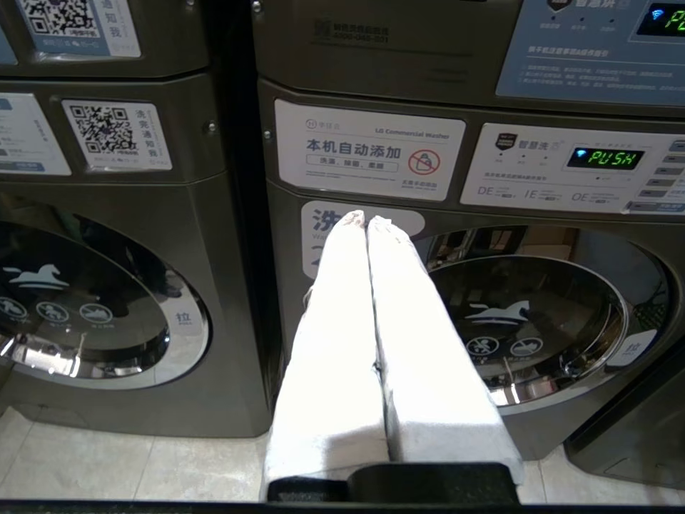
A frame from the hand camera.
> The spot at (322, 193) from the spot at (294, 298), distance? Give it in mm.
227 millimetres
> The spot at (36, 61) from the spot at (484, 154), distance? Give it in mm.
446 millimetres
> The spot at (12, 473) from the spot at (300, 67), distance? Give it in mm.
1269 millimetres
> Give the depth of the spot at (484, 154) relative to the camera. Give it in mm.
487 millimetres
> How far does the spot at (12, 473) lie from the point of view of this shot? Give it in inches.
44.3 inches
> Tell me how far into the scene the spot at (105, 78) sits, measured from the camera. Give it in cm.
45.2 centimetres
